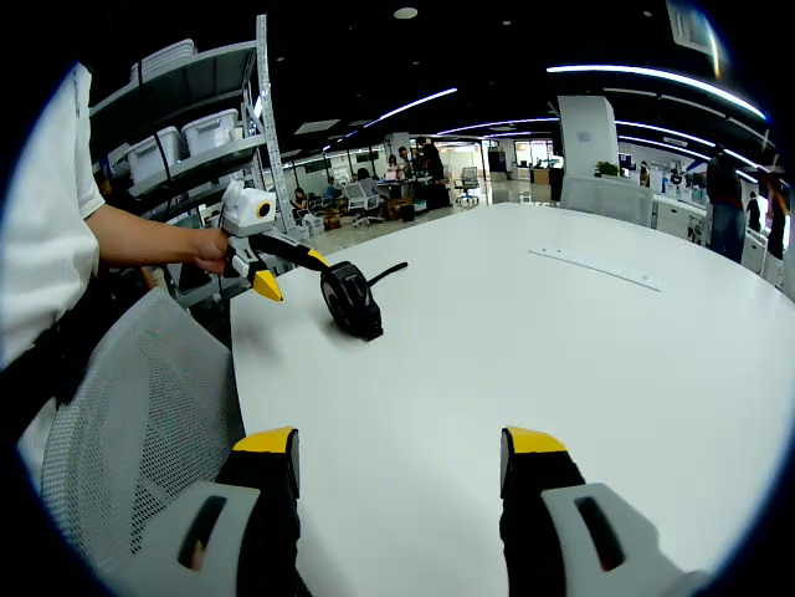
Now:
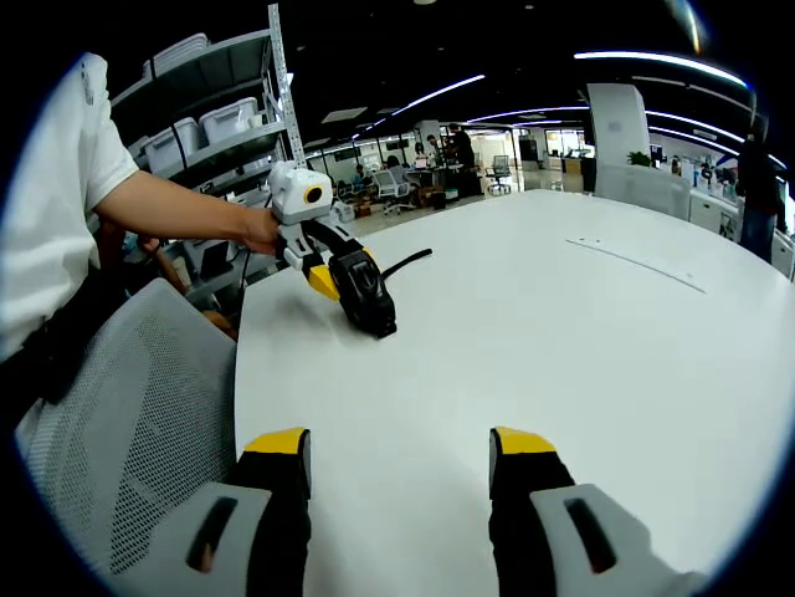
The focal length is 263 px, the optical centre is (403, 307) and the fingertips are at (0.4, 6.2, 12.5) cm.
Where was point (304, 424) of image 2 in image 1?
[294, 425]
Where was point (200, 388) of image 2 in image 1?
[203, 395]
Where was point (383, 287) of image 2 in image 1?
[370, 296]
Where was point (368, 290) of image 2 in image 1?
[358, 298]
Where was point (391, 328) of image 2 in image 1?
[379, 332]
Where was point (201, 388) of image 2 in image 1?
[204, 395]
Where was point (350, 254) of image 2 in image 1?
[341, 267]
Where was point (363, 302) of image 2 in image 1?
[354, 310]
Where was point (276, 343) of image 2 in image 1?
[271, 350]
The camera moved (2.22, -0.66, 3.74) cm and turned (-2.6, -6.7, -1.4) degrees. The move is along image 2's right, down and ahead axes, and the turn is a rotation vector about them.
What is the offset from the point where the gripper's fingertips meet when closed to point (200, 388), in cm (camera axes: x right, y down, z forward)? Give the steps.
Same point in image 1: (203, 395)
Lens distortion: too large to triangulate
Estimated depth ≈ 22.2 cm
Right of the camera ≈ -23.0 cm
Down from the camera ≈ 9.2 cm
Offset = (right, down, depth) - fingertips = (-23.0, 9.2, 22.2) - (0.4, 6.2, 12.5) = (-23.4, 3.0, 9.7) cm
Between the fingers? no
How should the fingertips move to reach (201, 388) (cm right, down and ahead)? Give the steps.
Same point in image 1: (204, 395)
Lens distortion: too large to triangulate
Estimated depth ≈ 22.4 cm
Right of the camera ≈ -22.9 cm
Down from the camera ≈ 9.3 cm
Offset = (right, down, depth) - fingertips = (-22.9, 9.3, 22.4) - (0.4, 6.2, 12.5) = (-23.3, 3.1, 9.9) cm
Between the fingers? no
